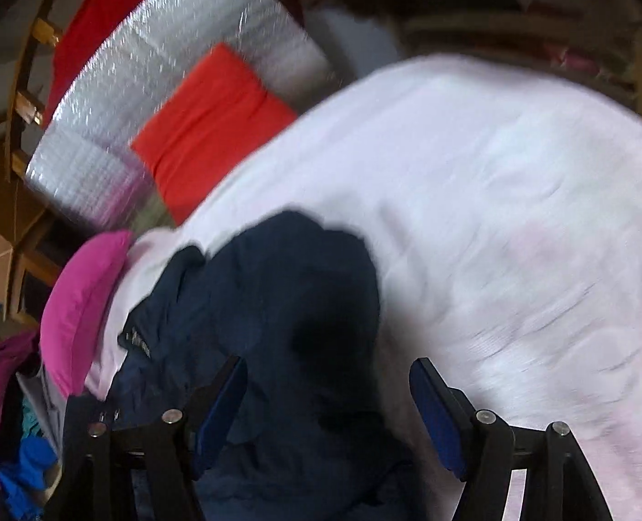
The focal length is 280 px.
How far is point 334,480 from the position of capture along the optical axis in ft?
0.307

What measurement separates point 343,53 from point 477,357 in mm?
873

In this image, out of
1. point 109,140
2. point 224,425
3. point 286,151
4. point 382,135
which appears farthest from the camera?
point 109,140

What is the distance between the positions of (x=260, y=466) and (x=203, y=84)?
0.773 m

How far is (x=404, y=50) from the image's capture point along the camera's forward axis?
0.670 m

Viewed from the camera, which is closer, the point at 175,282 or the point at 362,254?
the point at 362,254

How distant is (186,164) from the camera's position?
1.967 ft

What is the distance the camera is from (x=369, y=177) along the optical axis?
0.837ft

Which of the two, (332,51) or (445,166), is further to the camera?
(332,51)

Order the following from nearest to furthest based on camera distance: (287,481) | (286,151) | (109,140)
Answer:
(287,481) < (286,151) < (109,140)

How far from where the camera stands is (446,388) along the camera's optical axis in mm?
82

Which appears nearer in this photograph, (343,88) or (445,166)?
(445,166)

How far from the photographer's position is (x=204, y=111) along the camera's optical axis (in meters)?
0.579

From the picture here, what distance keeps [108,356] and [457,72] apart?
2.721 feet

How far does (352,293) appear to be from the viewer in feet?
0.490

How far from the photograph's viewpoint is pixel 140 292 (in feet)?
1.549

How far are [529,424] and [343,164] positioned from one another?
284 millimetres

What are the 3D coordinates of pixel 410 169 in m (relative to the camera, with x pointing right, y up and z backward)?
(0.078, 0.082, -0.229)

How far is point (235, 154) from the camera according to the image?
0.570m

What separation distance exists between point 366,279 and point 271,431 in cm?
9.8

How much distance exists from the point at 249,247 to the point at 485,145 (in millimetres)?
216

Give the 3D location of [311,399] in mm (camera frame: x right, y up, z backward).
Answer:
(-5, -63, -117)

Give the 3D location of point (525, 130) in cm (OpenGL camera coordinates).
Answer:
(17.3, 11.7, -17.5)
